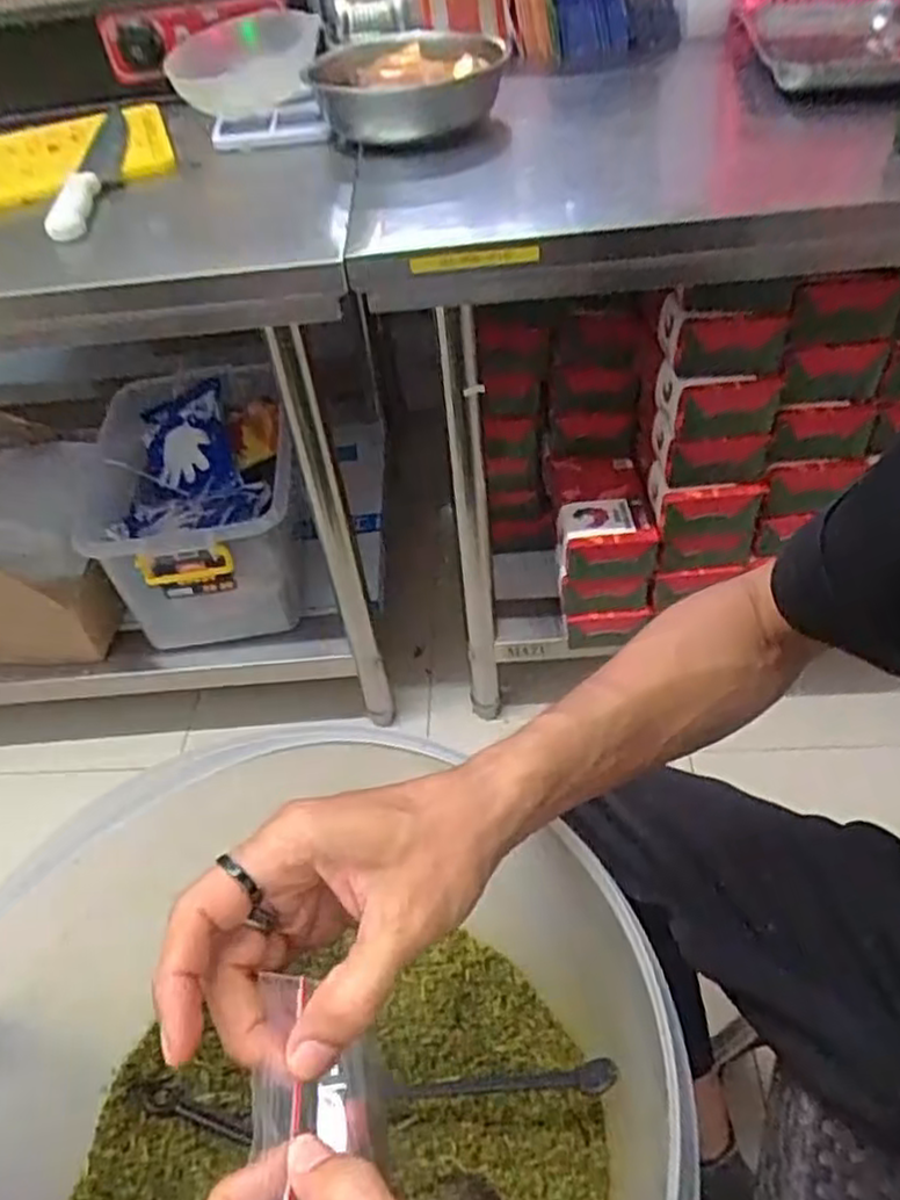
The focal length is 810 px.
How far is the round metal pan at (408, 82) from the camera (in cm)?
87.2
